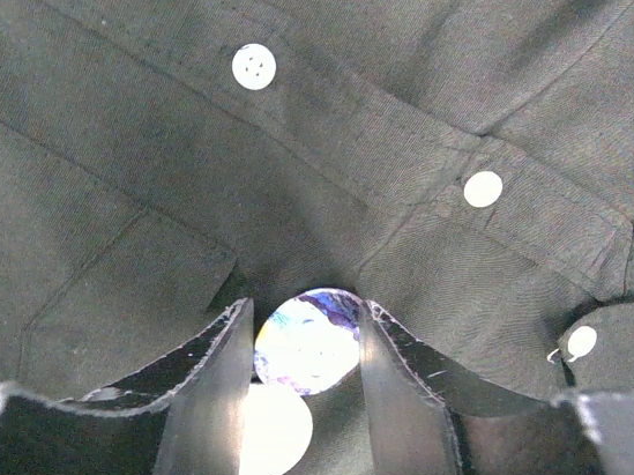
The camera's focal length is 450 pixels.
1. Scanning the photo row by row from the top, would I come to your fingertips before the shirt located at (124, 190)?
no
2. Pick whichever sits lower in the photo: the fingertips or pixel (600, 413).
pixel (600, 413)
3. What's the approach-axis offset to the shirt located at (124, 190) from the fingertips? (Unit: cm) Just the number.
1.2
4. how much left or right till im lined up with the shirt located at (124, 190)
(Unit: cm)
left 5.0
